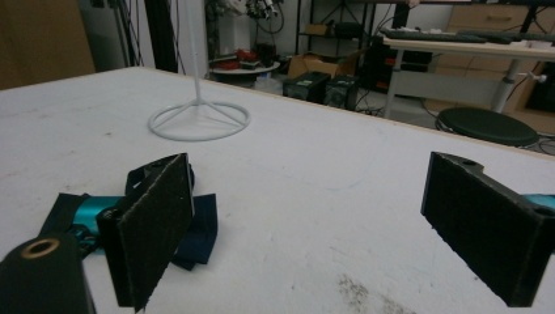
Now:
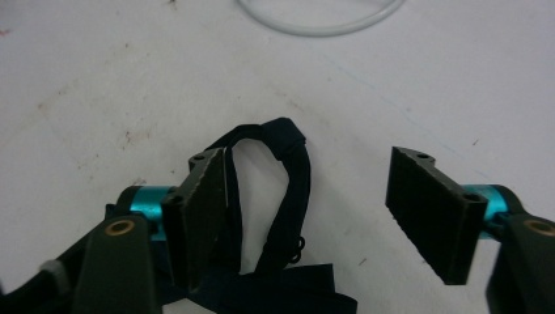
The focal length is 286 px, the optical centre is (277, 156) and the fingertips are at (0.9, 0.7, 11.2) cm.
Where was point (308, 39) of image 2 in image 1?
[195, 142]
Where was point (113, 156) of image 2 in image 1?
[53, 197]
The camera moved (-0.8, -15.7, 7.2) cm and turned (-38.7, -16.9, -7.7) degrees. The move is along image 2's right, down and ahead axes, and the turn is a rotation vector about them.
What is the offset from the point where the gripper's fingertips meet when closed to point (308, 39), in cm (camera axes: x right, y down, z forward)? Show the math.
In image 1: (195, 142)
Lens distortion: small
Corrected for the turn = (195, 142) rotated by (38.7, 16.9, 7.7) degrees = (292, -101)
Shift in y = -101 - 39 = -140 px
Pixels from centre = -101 - 156 = -257 px
Depth = (focal length * move down - pixels from centre * move ahead) / shift = (286 * (-15.7) - (-257) * 7.2) / (-140) = (-4490.2 - (-1850.4)) / (-140) = -2639.8 / (-140) = 18.9 cm
Right of the camera = (x - centre x) * depth / focal length = (308 - 277) * 18.9 / 286 = 2.0 cm
Down from the camera = (y - centre y) * depth / focal length = (39 - 156) * 18.9 / 286 = -7.7 cm
From the fingertips = (right, down, depth) - fingertips = (2.0, -7.7, 18.9) - (0.9, 0.7, 11.2) = (1.1, -8.4, 7.7) cm
Would closing now pinch that exact spot? no
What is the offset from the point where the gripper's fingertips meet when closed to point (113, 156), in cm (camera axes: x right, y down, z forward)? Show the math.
In image 1: (53, 197)
Lens distortion: small
Corrected for the turn = (53, 197) rotated by (38.7, 16.9, 7.7) degrees = (153, -30)
Shift in y = -30 - 156 = -186 px
Pixels from centre = -30 - 156 = -186 px
Depth = (focal length * move down - pixels from centre * move ahead) / shift = (286 * (-15.7) - (-186) * 7.2) / (-186) = (-4490.2 - (-1339.2)) / (-186) = -3151 / (-186) = 16.9 cm
Right of the camera = (x - centre x) * depth / focal length = (113 - 277) * 16.9 / 286 = -9.7 cm
Down from the camera = (y - centre y) * depth / focal length = (156 - 156) * 16.9 / 286 = 0.0 cm
From the fingertips = (right, down, depth) - fingertips = (-9.7, 0.0, 16.9) - (0.9, 0.7, 11.2) = (-10.6, -0.7, 5.7) cm
Would closing now pinch that exact spot? no
